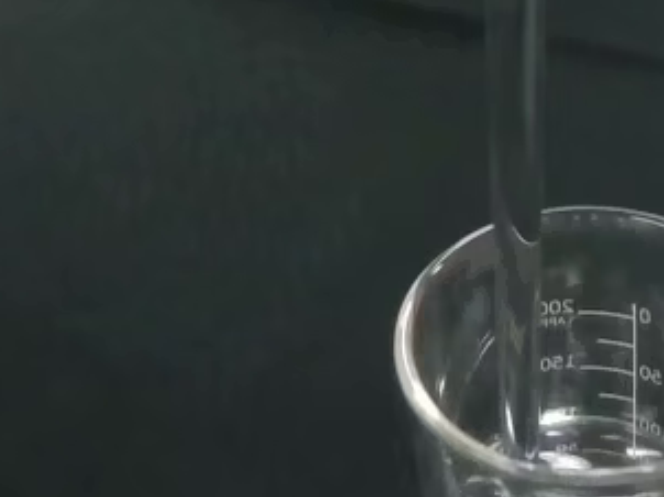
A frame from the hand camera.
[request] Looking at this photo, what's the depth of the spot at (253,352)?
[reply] 37.6 cm
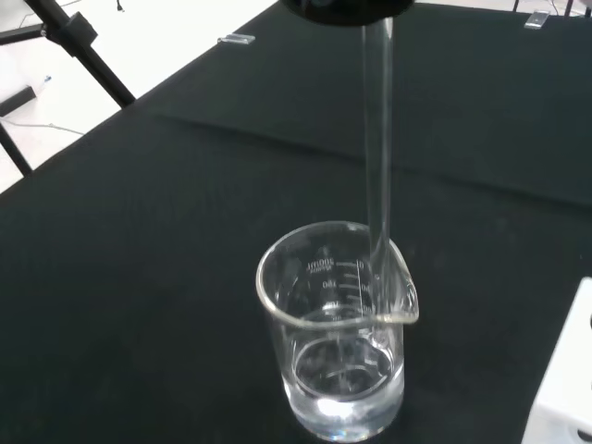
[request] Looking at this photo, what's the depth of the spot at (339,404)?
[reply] 27.0 cm
